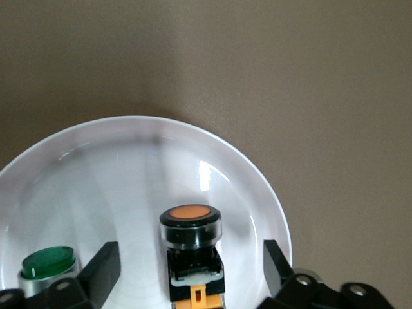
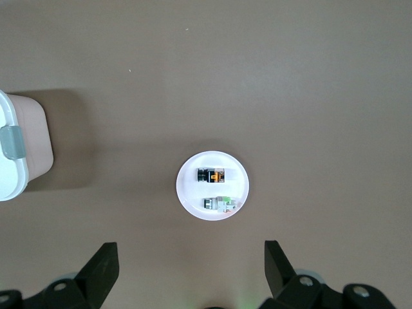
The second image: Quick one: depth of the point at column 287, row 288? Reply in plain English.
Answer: 4.0 in.
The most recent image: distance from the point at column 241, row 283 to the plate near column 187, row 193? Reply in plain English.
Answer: Roughly 12.2 in.
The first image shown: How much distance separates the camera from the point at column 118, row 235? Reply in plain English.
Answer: 6.0 in, roughly.
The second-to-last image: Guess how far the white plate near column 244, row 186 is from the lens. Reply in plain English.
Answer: 6.2 in, roughly.
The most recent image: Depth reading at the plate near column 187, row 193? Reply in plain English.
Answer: That's 25.7 in.
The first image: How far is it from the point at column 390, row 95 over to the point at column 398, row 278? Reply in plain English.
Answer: It comes to 5.6 in.
